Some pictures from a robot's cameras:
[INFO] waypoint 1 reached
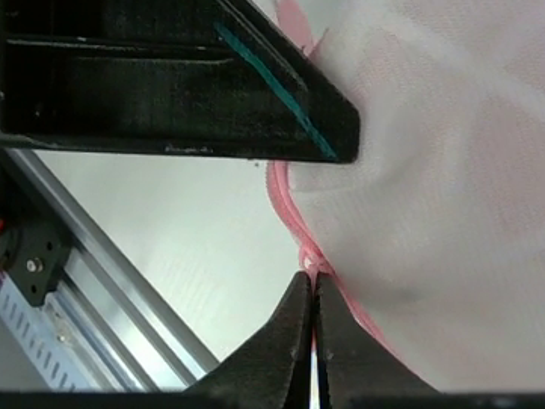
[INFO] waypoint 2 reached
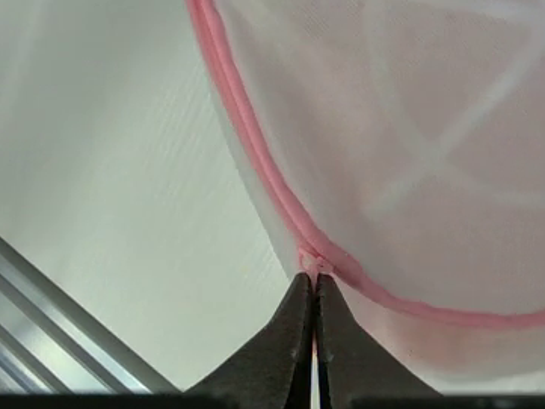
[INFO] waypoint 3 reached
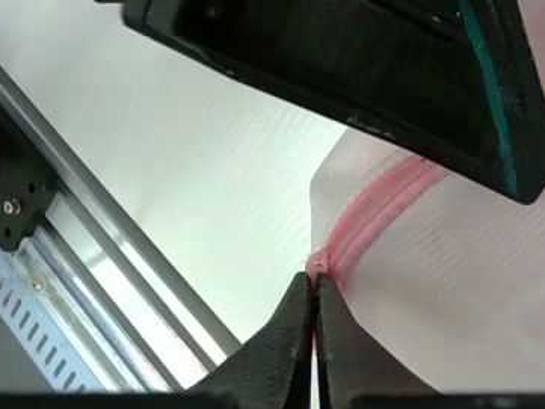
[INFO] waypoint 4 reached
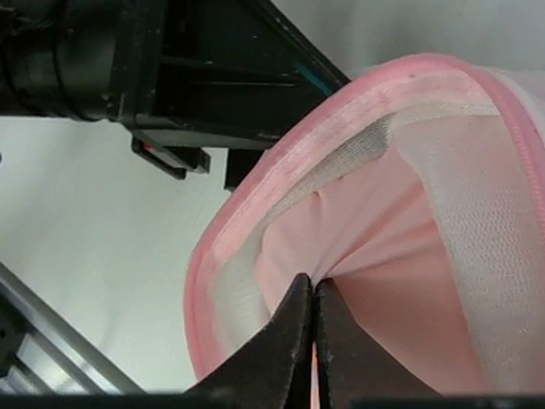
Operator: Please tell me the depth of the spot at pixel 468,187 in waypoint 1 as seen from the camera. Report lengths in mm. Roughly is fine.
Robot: ~143 mm
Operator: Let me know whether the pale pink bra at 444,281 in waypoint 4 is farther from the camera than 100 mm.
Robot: Yes
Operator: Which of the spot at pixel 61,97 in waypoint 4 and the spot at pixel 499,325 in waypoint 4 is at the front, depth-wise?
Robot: The spot at pixel 499,325 in waypoint 4
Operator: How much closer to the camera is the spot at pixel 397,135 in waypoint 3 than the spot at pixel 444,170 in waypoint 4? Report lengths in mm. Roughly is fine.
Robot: 32 mm
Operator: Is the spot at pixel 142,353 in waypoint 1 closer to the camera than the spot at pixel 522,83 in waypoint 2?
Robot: No
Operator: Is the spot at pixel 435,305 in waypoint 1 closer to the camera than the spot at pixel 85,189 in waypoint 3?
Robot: Yes
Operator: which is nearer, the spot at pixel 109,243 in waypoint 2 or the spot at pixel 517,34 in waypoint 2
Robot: The spot at pixel 517,34 in waypoint 2
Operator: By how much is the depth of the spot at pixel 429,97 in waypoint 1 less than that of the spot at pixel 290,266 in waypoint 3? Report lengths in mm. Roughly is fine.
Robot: 163 mm
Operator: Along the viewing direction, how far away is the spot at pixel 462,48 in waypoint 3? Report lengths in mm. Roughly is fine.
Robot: ~112 mm
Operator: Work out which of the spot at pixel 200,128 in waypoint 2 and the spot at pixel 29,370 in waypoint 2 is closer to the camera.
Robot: The spot at pixel 200,128 in waypoint 2
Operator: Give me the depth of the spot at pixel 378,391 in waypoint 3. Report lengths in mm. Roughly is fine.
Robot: ~78 mm
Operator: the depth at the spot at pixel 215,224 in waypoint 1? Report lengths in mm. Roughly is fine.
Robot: ~332 mm
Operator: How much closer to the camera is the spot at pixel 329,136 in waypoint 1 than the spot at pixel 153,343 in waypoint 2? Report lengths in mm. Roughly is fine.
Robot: 197 mm
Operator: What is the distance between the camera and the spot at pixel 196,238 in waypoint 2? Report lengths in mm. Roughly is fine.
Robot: ~314 mm
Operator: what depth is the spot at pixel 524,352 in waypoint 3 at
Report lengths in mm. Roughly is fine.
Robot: ~187 mm
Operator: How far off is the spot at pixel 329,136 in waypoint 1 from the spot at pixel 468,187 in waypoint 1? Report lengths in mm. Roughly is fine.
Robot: ~38 mm
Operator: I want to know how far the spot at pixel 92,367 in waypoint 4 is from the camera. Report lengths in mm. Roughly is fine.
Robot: ~413 mm
